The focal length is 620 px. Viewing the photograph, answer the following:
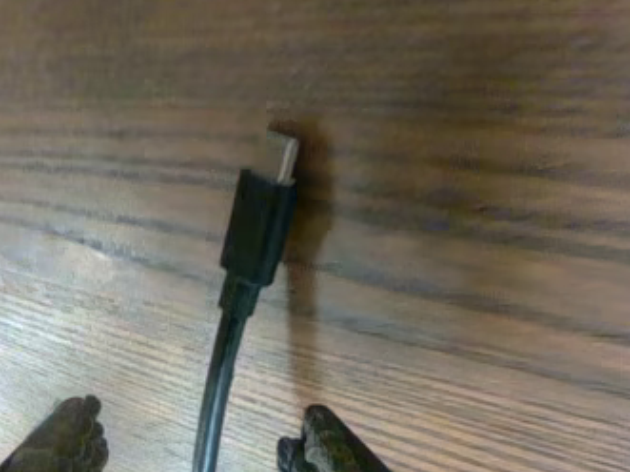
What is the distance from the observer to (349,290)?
0.113 metres

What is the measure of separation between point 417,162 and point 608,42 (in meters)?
0.029

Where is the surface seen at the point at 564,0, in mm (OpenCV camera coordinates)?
(31, -30, 83)

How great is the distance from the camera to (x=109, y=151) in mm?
125

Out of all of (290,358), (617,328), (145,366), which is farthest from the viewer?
(145,366)

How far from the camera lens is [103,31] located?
115 mm

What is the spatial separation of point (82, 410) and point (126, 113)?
62 mm

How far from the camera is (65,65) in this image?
12.2 cm

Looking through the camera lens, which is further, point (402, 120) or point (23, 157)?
point (23, 157)

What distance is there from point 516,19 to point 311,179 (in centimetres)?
3.9

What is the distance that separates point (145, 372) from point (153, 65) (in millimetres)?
74

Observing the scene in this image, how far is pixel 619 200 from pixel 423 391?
0.045 metres

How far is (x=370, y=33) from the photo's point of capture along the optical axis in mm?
94

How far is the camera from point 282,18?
0.325 ft

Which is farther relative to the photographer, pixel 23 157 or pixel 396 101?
pixel 23 157

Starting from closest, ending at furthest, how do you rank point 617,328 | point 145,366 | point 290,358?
point 617,328 < point 290,358 < point 145,366

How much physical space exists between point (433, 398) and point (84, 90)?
9.0cm

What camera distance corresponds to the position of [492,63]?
8.9 centimetres

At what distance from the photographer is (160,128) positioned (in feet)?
0.386

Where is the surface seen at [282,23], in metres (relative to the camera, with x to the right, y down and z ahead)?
(-0.005, -0.035, 0.100)

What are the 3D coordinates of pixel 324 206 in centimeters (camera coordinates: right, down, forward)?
(0.1, -0.5, 10.8)

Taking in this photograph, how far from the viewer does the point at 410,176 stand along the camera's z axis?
0.328 feet

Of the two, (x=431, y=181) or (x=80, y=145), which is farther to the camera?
(x=80, y=145)
